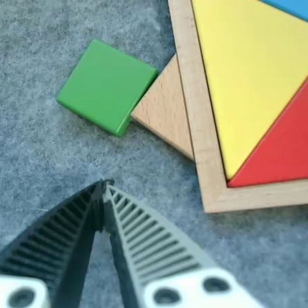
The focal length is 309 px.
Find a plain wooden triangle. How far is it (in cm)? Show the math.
Position in the image: (166, 109)
Edge pixels: (131, 116), (184, 107)
Apparent size = √((184 - 131)² + (116 - 107)²) = 54 px
True size ≈ 2.4 cm
Depth = focal length × true size / apparent size = 309 × 2.4 / 54 = 13.7 cm
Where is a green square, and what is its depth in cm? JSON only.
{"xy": [106, 84], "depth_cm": 14.5}
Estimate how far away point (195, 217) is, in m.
0.135
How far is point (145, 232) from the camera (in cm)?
9.5
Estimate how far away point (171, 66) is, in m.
0.141
